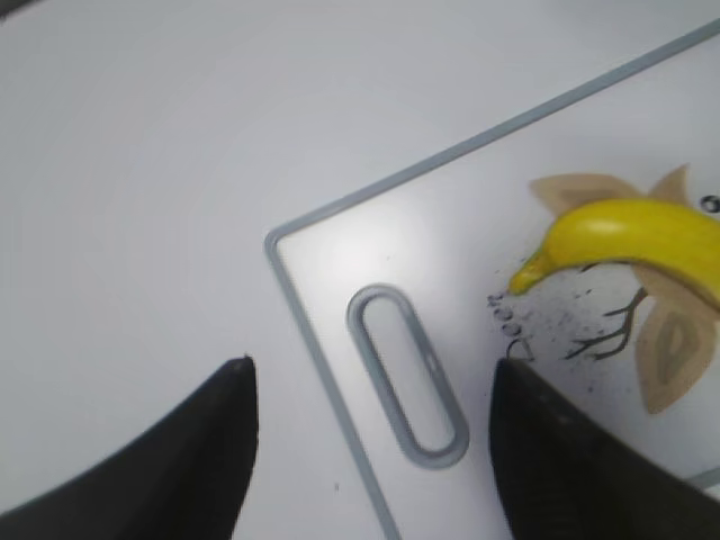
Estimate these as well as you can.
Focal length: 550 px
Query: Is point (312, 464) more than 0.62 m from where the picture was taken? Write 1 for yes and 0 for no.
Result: 0
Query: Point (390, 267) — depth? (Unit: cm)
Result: Roughly 33.2 cm from the viewpoint.
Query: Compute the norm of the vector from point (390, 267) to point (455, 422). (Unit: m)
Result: Around 0.097 m.
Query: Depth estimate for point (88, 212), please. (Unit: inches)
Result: Close to 14.7 in.
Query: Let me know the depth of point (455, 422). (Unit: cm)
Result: It's roughly 31.9 cm from the lens.
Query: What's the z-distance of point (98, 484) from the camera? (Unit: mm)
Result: It's roughly 72 mm from the lens.
